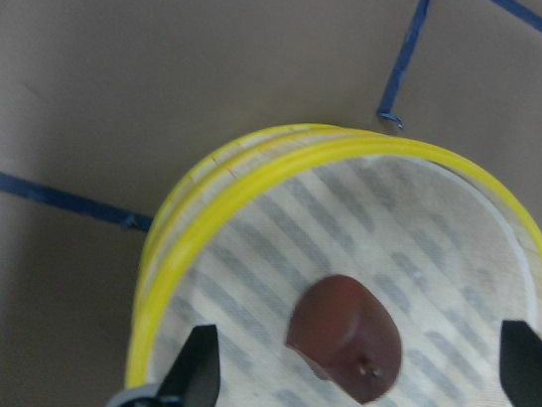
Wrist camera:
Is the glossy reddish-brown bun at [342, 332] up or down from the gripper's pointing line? Down.
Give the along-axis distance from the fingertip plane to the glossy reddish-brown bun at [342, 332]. Roughly 54 mm.
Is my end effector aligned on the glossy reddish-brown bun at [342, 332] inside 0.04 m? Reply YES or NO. YES.
